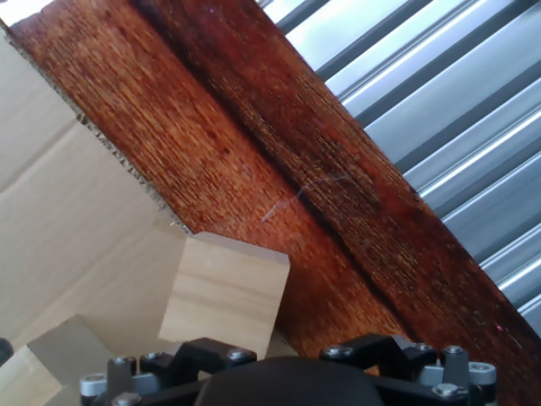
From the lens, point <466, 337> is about 13 in away.
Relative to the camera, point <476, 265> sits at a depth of 13 in.
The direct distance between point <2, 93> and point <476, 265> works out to 13 in.
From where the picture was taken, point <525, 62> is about 13 in away.
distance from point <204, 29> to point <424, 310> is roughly 9 in
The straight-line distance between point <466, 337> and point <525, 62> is 7 in.
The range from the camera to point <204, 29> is 13 in.
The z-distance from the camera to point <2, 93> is 14 in.
